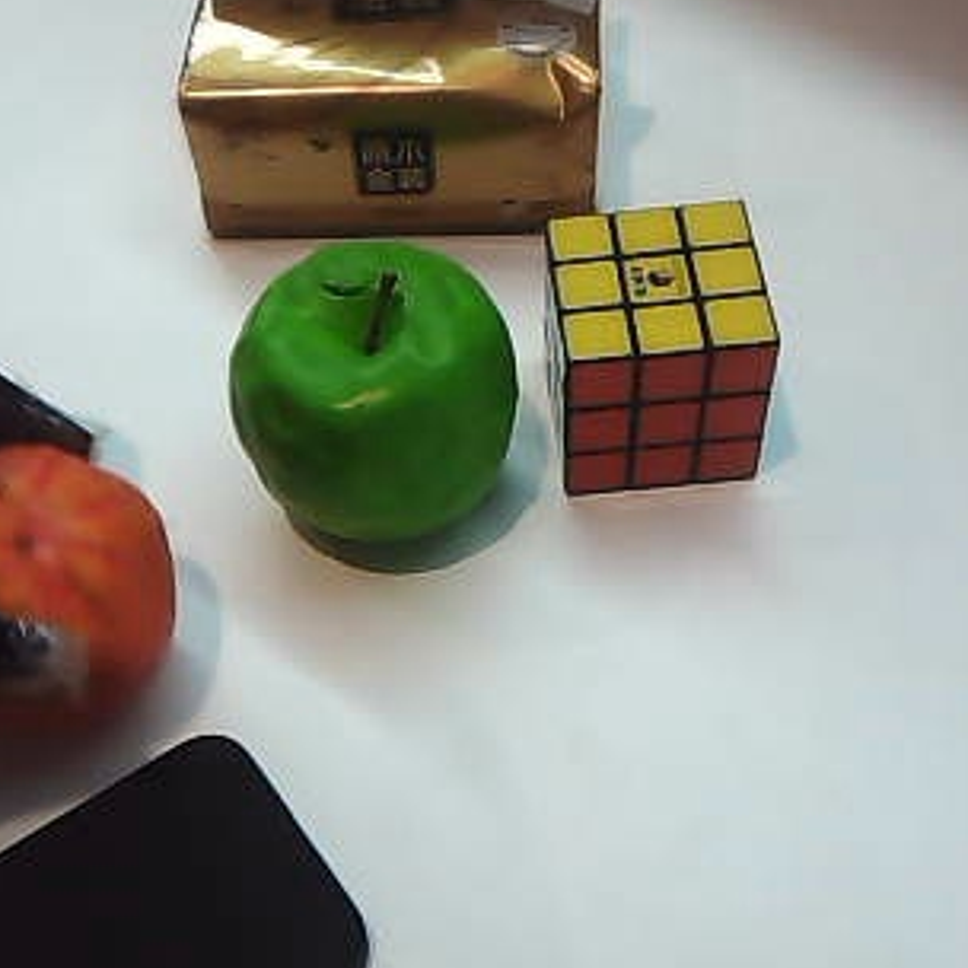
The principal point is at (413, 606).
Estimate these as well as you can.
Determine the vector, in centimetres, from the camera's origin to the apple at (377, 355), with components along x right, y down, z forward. (-0.9, -6.6, 37.9)
